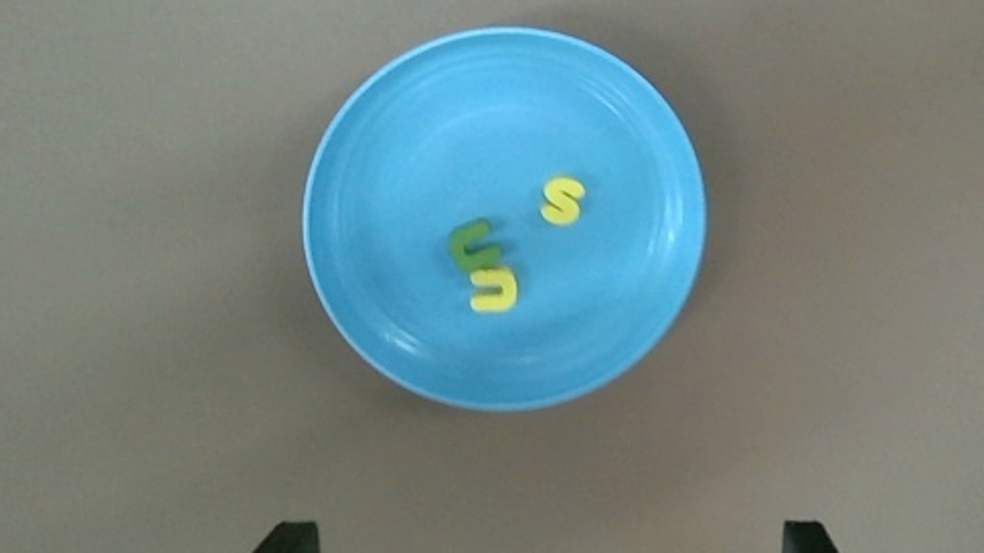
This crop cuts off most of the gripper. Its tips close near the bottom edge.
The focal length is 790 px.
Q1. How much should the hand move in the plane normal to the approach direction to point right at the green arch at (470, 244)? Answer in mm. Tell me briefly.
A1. Go 59 millimetres left and 39 millimetres up.

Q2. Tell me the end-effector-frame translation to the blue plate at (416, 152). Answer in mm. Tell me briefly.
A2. You'd move 83 millimetres left, 86 millimetres up and 233 millimetres forward.

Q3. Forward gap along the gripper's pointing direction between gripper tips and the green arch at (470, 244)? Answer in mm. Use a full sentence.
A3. The remaining forward travel before the fingers are even with the green arch at (470, 244) is 250 millimetres.

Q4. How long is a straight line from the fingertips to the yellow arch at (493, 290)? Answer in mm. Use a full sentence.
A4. The yellow arch at (493, 290) sits 262 millimetres from the gripper's fingertips.

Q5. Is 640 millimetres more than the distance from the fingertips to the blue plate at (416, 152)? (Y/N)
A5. Y.

